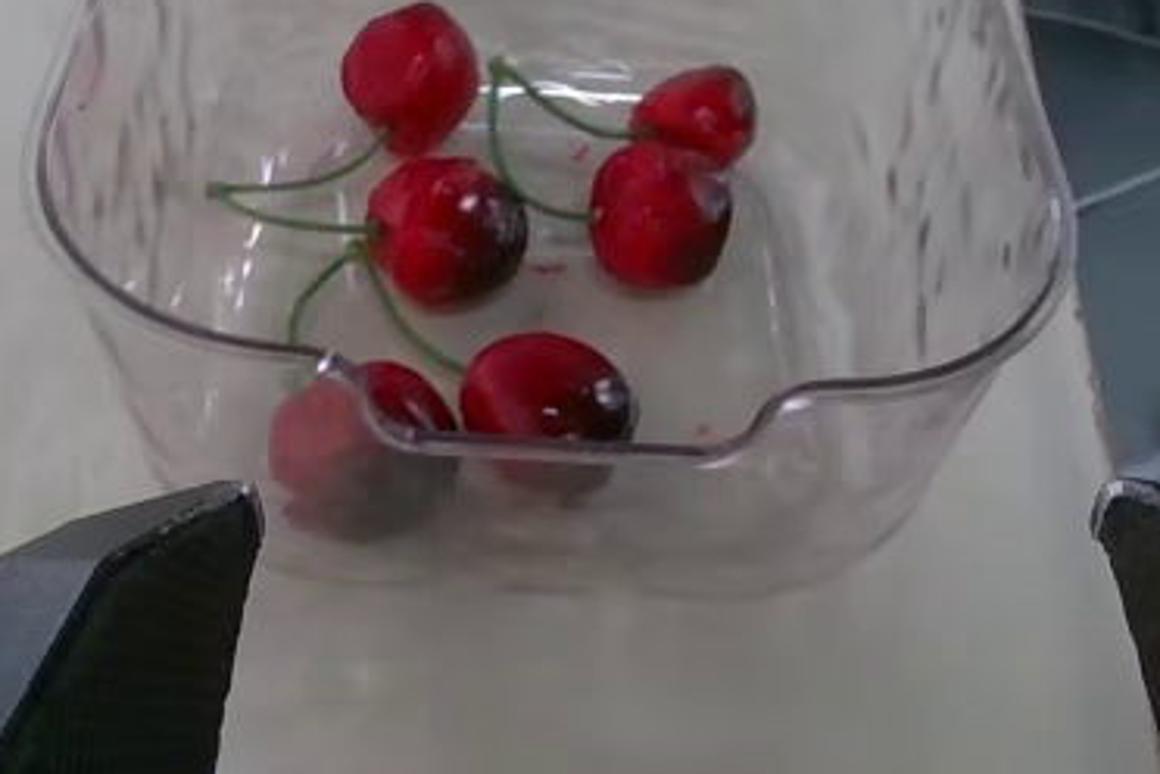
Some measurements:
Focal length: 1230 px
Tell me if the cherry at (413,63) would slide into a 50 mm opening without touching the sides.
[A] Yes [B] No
[A] Yes
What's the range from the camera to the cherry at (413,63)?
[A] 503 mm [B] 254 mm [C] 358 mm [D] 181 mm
[B] 254 mm
